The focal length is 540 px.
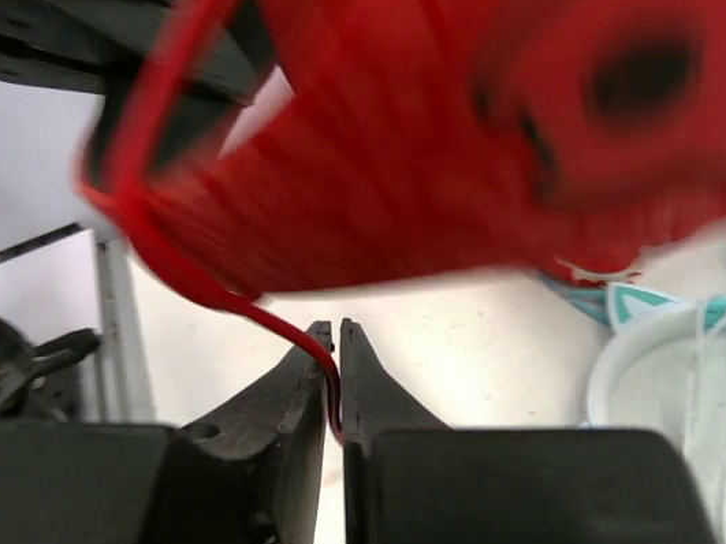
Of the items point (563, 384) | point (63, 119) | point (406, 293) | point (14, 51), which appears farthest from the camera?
point (63, 119)

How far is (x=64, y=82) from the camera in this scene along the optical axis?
0.168 meters

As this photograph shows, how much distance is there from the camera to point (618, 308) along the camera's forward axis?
0.378 metres

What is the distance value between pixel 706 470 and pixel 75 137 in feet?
2.074

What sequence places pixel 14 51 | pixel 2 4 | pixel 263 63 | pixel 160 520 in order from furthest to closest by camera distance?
pixel 263 63 > pixel 14 51 > pixel 2 4 > pixel 160 520

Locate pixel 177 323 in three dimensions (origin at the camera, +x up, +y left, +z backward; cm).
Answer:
(-4.7, 16.9, -48.5)

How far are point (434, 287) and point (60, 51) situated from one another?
1.152ft

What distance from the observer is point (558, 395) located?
0.366 meters

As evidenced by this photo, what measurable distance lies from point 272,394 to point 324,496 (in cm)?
28.1

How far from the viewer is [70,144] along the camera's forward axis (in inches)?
22.58

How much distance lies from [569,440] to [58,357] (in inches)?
18.88

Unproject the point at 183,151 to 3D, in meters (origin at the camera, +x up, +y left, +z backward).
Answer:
(0.039, 0.058, -0.171)

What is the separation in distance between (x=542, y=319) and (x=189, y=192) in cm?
38.1

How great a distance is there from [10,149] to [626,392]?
2.024 feet

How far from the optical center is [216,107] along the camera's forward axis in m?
0.183

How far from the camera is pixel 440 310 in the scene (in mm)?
440

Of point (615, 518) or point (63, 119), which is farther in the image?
point (63, 119)

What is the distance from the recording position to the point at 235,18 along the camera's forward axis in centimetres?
17.9

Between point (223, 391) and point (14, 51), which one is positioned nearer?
point (14, 51)

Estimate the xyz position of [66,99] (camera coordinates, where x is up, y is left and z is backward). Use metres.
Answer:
(0.179, 0.307, -0.547)

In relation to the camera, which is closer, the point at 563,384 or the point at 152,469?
the point at 152,469

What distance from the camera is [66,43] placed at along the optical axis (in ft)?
0.485

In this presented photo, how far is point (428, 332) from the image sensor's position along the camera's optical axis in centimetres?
42.7
